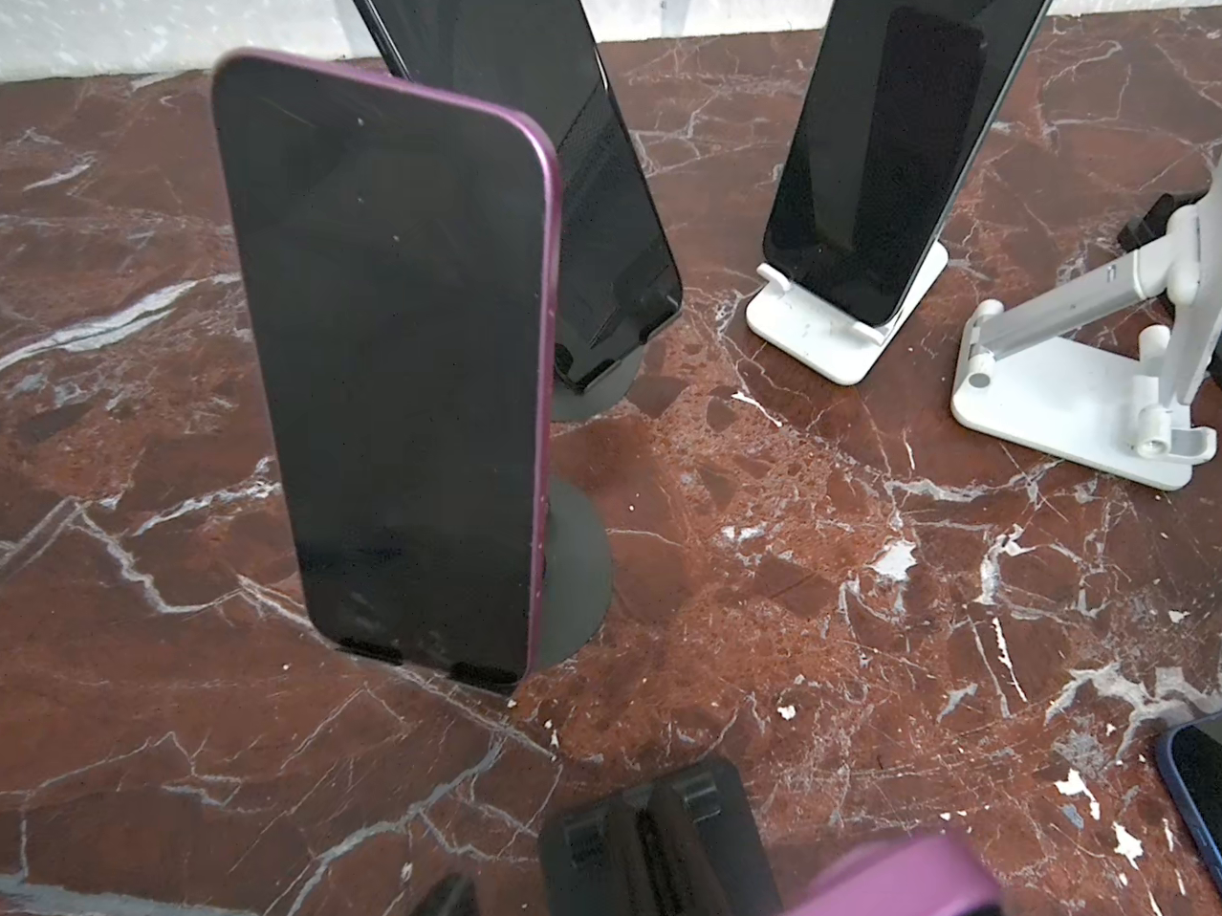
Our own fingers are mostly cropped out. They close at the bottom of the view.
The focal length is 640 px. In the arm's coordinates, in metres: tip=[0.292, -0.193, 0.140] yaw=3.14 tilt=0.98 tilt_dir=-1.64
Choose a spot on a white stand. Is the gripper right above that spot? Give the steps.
White stand: at (1094, 406)
Spot straight below the gripper: (705, 908)
Offset right in the image ≈ 0.196 m
Offset up in the image ≈ 0.196 m
Image right, in the arm's axes = (cos(yaw), sin(yaw)) = (cos(3.14), sin(3.14)) = (-1.000, 0.002)
Image up, in the arm's axes = (-sin(yaw), cos(yaw)) = (-0.002, -1.000)
Move = offset right × image right + offset up × image up = 0.196 × (-1.000, 0.002) + 0.196 × (-0.002, -1.000) = (-0.196, -0.196) m
New position = tip + move = (0.292, -0.193) + (-0.196, -0.196) = (0.096, -0.389) m
Length of the move = √((-0.196)² + (-0.196)²) = 0.277 m
Lined up (within 0.02 m)? 0.277 ≥ 0.02, so no
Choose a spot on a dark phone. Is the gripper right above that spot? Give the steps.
Dark phone: at (922, 35)
Spot straight below the gripper: (705, 908)
Offset right in the image ≈ 0.079 m
Offset up in the image ≈ 0.255 m
Image right, in the arm's axes = (cos(yaw), sin(yaw)) = (cos(3.14), sin(3.14)) = (-1.000, 0.002)
Image up, in the arm's axes = (-sin(yaw), cos(yaw)) = (-0.002, -1.000)
Move = offset right × image right + offset up × image up = 0.079 × (-1.000, 0.002) + 0.255 × (-0.002, -1.000) = (-0.080, -0.255) m
New position = tip + move = (0.292, -0.193) + (-0.080, -0.255) = (0.212, -0.448) m
Length of the move = √((-0.080)² + (-0.255)²) = 0.267 m
Lined up (within 0.02 m)? 0.267 ≥ 0.02, so no
